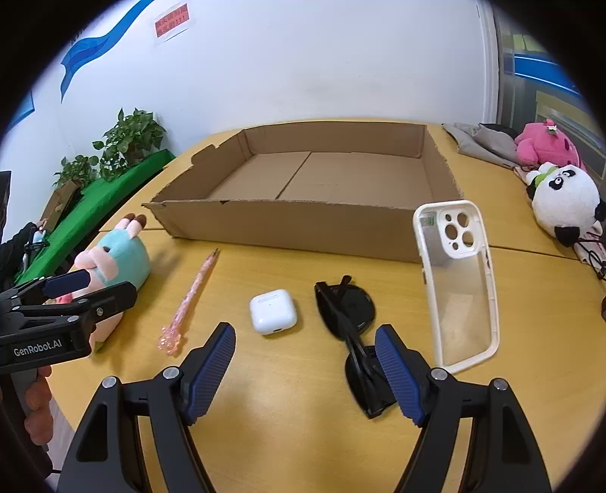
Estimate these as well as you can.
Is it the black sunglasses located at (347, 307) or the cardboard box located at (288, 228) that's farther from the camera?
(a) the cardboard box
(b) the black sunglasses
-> (a) the cardboard box
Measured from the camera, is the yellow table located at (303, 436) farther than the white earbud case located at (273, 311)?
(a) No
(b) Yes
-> (a) No
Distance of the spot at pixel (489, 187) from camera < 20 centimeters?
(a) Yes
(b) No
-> (b) No
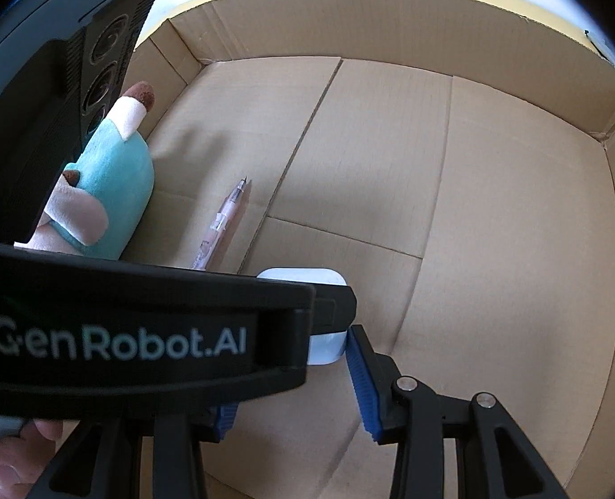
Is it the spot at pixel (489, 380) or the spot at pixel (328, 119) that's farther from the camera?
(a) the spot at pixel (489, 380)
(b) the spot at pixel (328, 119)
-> (b) the spot at pixel (328, 119)
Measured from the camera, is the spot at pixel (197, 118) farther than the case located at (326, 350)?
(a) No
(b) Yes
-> (b) Yes
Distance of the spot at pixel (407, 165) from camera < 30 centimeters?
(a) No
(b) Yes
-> (b) Yes
